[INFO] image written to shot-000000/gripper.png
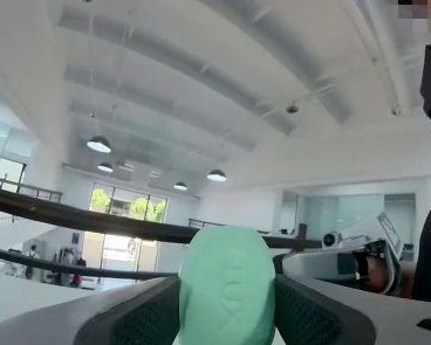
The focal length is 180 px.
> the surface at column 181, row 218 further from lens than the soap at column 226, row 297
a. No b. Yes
b
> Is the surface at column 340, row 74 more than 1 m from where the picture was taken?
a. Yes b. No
a
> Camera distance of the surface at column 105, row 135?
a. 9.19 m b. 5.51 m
b
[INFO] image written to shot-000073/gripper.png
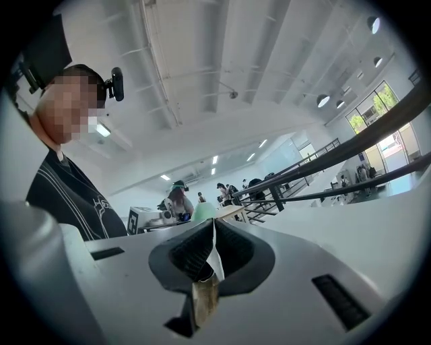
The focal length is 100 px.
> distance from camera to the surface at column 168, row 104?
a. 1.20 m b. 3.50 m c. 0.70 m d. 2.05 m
d
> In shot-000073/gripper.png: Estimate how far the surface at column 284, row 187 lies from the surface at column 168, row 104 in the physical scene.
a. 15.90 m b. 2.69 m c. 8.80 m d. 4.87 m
d
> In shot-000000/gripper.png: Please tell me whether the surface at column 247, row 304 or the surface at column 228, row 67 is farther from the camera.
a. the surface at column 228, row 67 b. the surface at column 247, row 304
a
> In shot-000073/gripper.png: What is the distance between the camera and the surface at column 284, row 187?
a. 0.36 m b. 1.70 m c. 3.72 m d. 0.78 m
c
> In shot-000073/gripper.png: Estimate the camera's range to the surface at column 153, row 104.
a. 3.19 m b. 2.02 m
b
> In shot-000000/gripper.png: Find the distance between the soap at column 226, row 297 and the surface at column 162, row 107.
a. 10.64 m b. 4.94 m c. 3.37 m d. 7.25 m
b
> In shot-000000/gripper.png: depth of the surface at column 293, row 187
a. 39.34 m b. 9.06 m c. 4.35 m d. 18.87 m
c
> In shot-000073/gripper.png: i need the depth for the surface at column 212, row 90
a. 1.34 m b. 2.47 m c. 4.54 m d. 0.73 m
b
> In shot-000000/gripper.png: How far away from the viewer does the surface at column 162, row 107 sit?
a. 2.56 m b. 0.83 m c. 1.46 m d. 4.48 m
d
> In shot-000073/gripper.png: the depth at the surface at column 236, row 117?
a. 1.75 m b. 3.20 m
b
